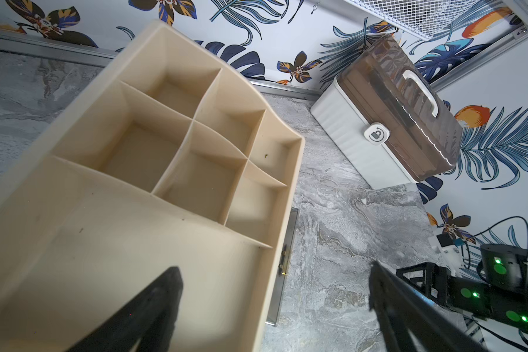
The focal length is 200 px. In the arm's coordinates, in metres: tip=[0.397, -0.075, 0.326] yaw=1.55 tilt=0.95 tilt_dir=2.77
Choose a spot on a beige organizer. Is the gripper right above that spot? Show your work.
Beige organizer: at (137, 158)
Where the gripper would land: (233, 268)
Gap right in the image ≈ -0.086 m
Gap up in the image ≈ 0.078 m
Image right, in the arm's axes = (cos(yaw), sin(yaw)) = (cos(1.55), sin(1.55)) = (0.021, 1.000)
Image up, in the arm's axes = (-sin(yaw), cos(yaw)) = (-1.000, 0.021)
Move = gap right × image right + gap up × image up = -0.086 × (0.021, 1.000) + 0.078 × (-1.000, 0.021) = (-0.080, -0.084) m
New position = tip + move = (0.397, -0.075) + (-0.080, -0.084) = (0.317, -0.159) m
Length of the move = √((-0.080)² + (-0.084)²) = 0.116 m
Lined up (within 0.02 m)? 0.116 ≥ 0.02, so no
